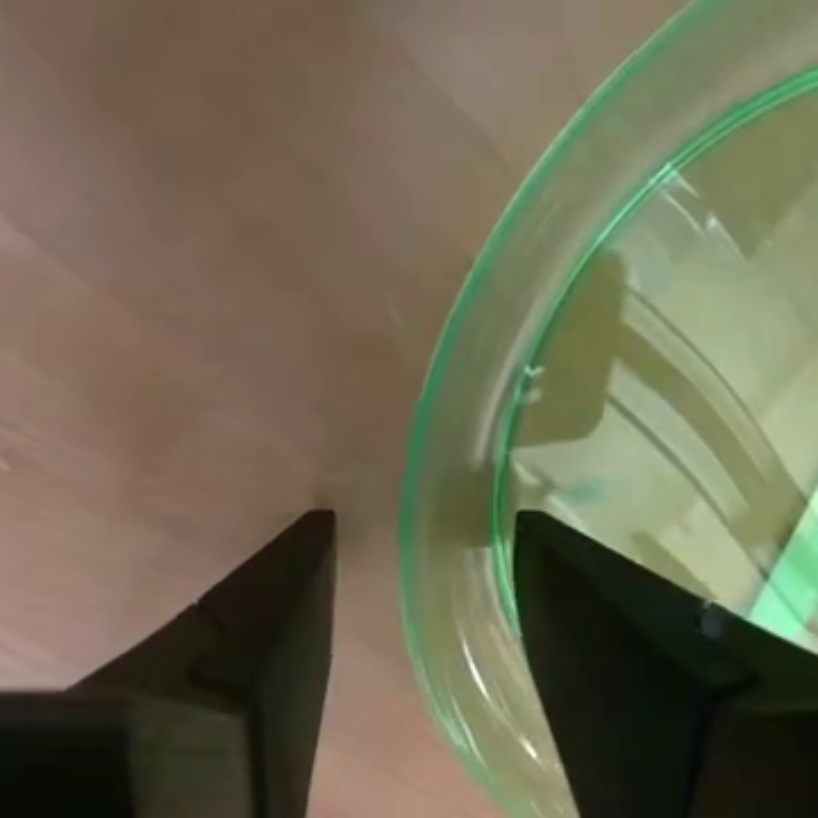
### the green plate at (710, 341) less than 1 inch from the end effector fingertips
no

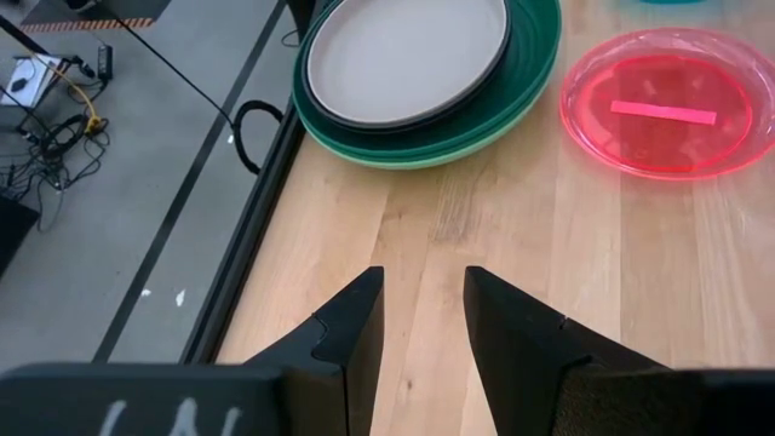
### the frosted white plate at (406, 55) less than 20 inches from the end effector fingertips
yes

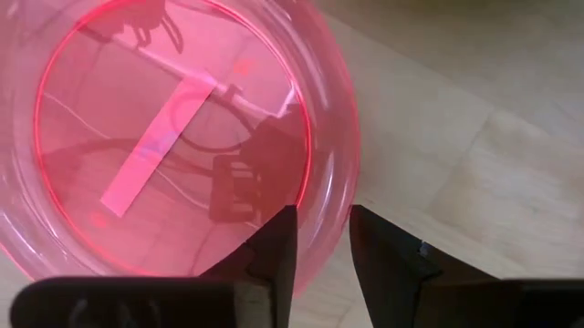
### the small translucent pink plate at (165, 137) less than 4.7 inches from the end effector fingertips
yes

